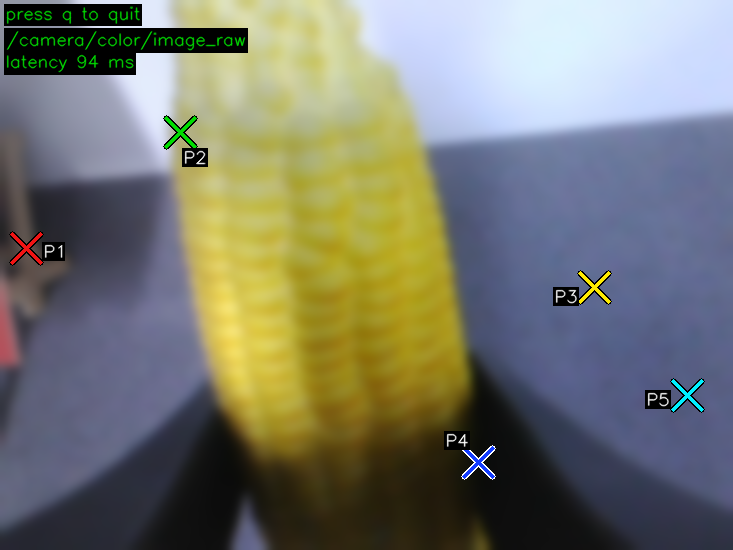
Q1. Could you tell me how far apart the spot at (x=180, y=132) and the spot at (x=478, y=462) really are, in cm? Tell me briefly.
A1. 7.7 cm

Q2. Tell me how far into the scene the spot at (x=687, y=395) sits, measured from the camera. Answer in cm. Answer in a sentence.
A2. That's 39.6 cm.

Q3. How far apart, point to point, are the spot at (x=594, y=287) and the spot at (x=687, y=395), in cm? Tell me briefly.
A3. Roughly 9.9 cm.

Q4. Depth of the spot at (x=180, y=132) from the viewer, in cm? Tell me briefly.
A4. 8.2 cm from the camera.

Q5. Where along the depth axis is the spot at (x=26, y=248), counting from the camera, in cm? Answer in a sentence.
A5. I'd say 51.7 cm.

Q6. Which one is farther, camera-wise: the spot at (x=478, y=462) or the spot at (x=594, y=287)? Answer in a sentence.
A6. The spot at (x=594, y=287), it's more distant.

